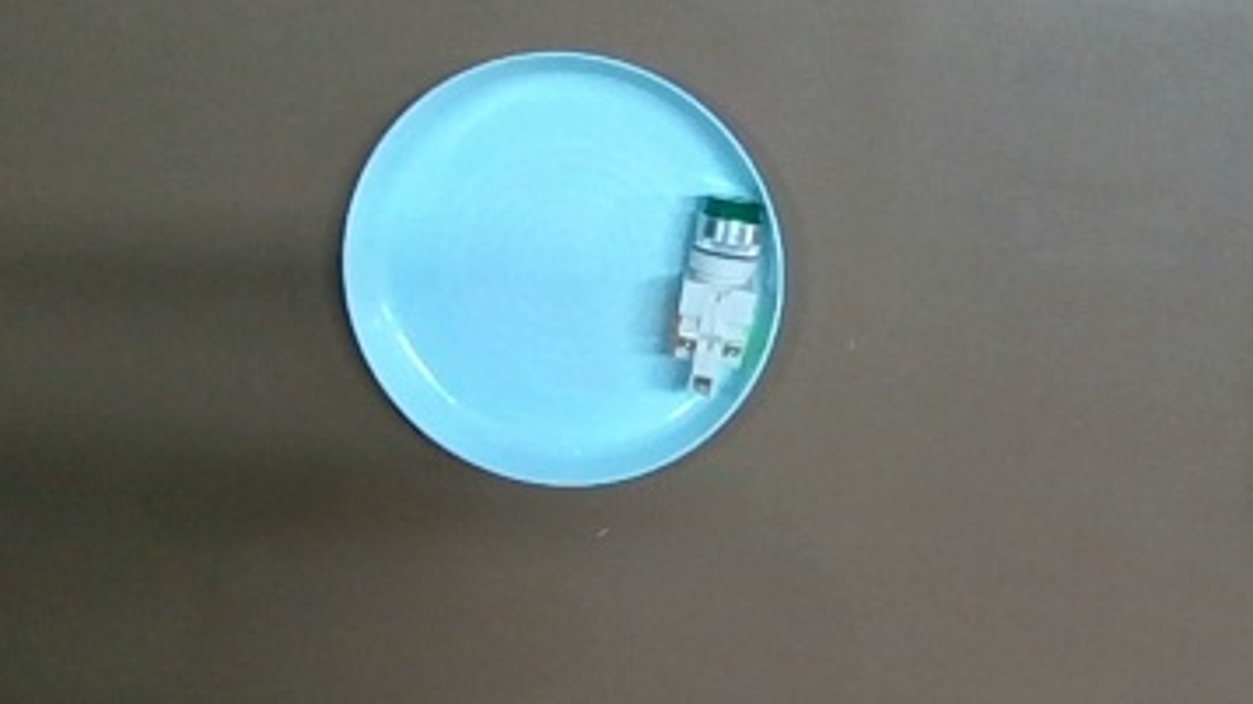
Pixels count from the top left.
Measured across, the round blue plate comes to 18.5 centimeters.
